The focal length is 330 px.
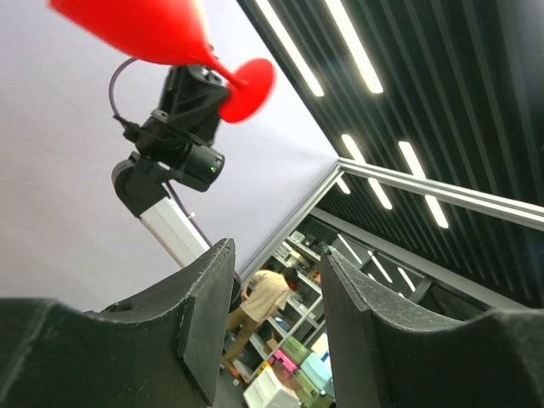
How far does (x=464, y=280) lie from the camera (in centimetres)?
400.1

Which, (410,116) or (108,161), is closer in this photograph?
(108,161)

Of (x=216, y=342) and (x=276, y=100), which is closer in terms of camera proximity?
(x=216, y=342)

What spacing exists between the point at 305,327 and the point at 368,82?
3.24 metres

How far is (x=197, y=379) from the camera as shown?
0.09 metres

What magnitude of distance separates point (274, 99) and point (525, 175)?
2162 millimetres

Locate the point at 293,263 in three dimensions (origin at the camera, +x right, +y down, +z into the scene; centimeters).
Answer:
(26.4, 91.3, 534.8)

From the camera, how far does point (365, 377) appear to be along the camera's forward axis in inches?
2.73

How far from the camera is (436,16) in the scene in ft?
5.68

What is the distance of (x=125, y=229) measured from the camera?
78.6 cm

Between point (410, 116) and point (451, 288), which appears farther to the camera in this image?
point (451, 288)

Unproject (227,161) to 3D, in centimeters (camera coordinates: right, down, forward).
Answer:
(-13.0, -12.0, 87.0)

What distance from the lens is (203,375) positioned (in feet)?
0.31

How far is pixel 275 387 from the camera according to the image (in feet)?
11.59

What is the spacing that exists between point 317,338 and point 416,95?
3.23 meters

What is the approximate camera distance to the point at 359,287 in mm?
93

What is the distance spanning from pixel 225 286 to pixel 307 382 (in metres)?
4.22
